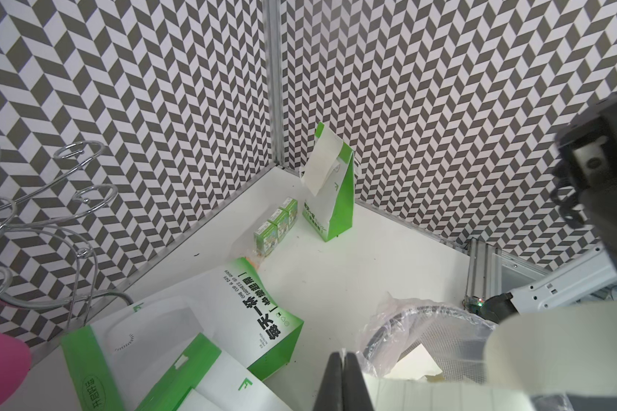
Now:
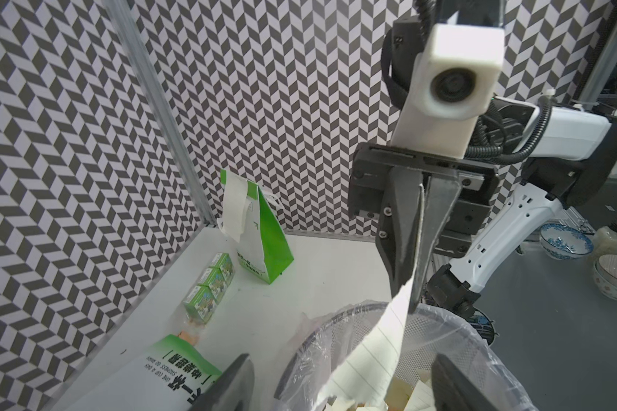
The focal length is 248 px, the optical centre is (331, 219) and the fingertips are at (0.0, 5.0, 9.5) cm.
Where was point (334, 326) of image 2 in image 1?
[417, 316]
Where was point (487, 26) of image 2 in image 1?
out of view
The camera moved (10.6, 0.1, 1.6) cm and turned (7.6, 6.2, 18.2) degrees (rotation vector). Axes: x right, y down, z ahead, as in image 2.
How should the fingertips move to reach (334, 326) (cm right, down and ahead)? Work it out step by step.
In image 1: (417, 316)
Lens distortion: small
Corrected for the turn = (417, 316) rotated by (-7.6, -6.2, -18.2) degrees = (423, 322)
Disparity in x = 423 - 334 = 89 px
Pixels from centre = 423 - 331 = 92 px
Depth = (focal length * move right - pixels from centre * move ahead) / disparity = (248 * 10.6 - 92 * 1.6) / 89 = (2628.8 - 147.2) / 89 = 2481.6 / 89 = 27.9 cm
Right of the camera ≈ 0.3 cm
Down from the camera ≈ 11.3 cm
Offset = (right, down, depth) - fingertips = (0.3, 11.3, 27.9) - (0.0, 5.0, 9.5) = (0.3, 6.3, 18.4) cm
Between the fingers? no
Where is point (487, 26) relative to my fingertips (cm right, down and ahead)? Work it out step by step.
In image 1: out of view, so can't triangulate
Estimated depth ≈ 10.8 cm
Right of the camera ≈ 6.7 cm
Down from the camera ≈ -8.0 cm
Offset = (right, down, depth) - fingertips = (6.7, -8.0, 10.8) - (0.0, 5.0, 9.5) = (6.7, -13.0, 1.3) cm
Between the fingers? no
